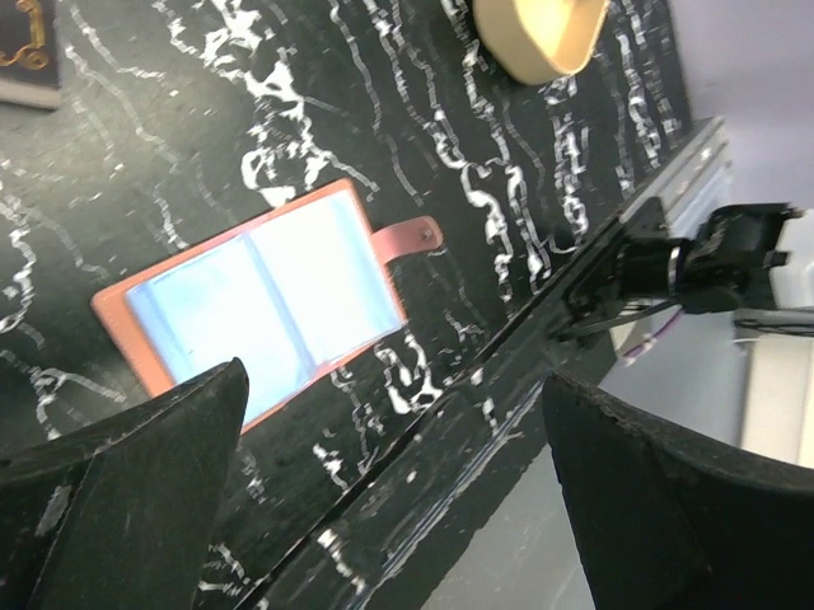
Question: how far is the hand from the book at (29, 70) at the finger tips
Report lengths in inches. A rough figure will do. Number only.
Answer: 8

